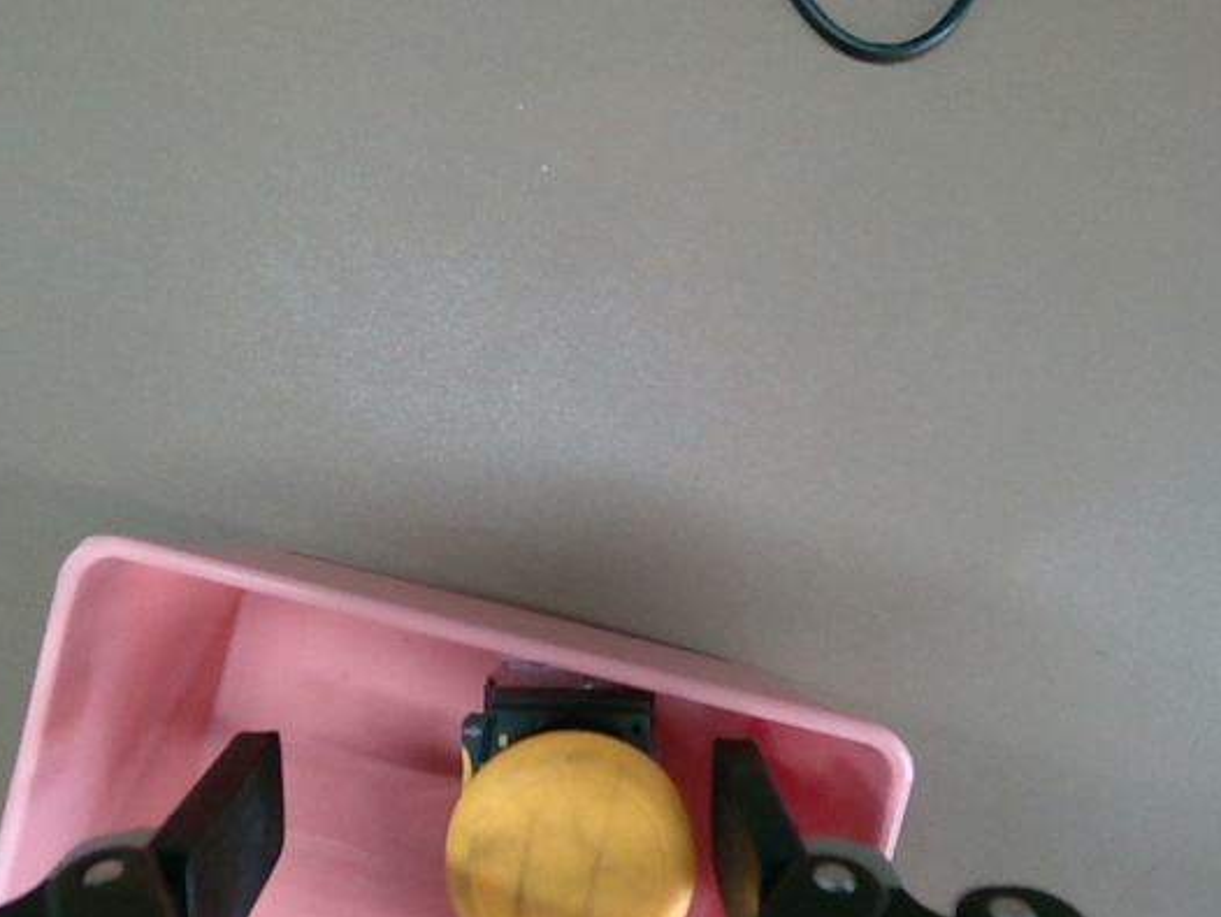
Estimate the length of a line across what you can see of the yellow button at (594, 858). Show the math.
Actual size ≈ 3.9 cm
Edges: (446, 858), (695, 858)
Apparent size = 695 - 446 = 249 px
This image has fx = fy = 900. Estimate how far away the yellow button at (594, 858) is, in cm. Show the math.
Distance from the camera = focal length · actual size / apparent size = 900 · 3.9 / 249 = 14.1 cm
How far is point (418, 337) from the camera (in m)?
0.22
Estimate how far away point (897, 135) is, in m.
0.22
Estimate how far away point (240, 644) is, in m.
0.21
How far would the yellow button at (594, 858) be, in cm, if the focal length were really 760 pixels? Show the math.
Distance from the camera = focal length · actual size / apparent size = 760 · 3.9 / 249 = 11.9 cm
